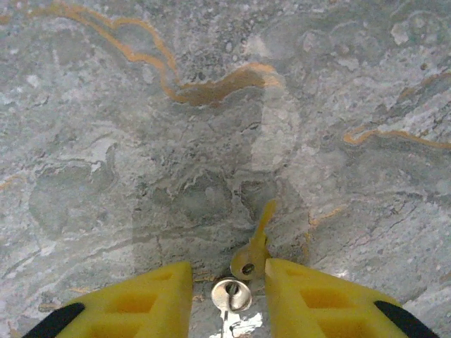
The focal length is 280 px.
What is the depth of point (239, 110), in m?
0.083
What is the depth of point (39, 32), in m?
0.076
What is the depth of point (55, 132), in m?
0.082
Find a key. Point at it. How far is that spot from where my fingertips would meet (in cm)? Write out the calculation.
Where the fingertips would meet: at (229, 273), depth ≈ 9.3 cm
Key: at (230, 295), depth ≈ 9.5 cm
Ahead = object depth - fingertip depth = 9.5 - 9.3 = 0.2 cm
Right of the fingertips ≈ 0.0 cm
Down from the fingertips ≈ 0.8 cm
Distance = √(ahead² + right² + down²) = √(0.2² + 0.0² + 0.8²) = 0.8 cm
